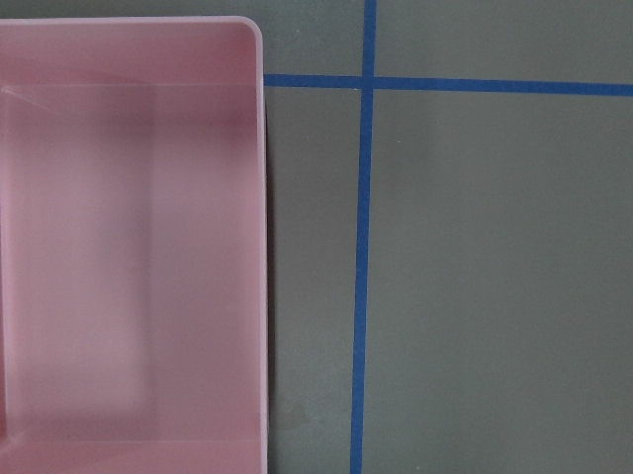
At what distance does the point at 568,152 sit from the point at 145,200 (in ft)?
1.18

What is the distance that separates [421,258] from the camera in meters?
0.39

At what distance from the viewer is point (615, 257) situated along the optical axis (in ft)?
1.28

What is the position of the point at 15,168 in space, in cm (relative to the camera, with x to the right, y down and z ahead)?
(-25.5, -5.7, 38.4)

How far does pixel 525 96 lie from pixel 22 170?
1.409 ft

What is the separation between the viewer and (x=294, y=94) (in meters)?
0.39

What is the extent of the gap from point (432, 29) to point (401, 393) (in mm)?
312

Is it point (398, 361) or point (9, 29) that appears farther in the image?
point (398, 361)

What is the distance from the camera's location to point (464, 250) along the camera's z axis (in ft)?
1.28

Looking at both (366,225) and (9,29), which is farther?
(366,225)

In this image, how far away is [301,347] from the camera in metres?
0.39

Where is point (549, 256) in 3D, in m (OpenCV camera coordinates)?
(0.198, 0.018, 0.391)

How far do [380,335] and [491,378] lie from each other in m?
0.10

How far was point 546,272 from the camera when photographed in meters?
0.39

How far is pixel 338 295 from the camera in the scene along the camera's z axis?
0.39 meters

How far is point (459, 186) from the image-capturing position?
0.39 metres

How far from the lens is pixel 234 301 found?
15.30 inches

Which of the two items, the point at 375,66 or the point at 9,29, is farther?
the point at 375,66

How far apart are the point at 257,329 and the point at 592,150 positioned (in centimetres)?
32.4

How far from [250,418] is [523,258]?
0.888ft

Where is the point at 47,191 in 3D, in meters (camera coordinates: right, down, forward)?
(-0.227, -0.038, 0.385)
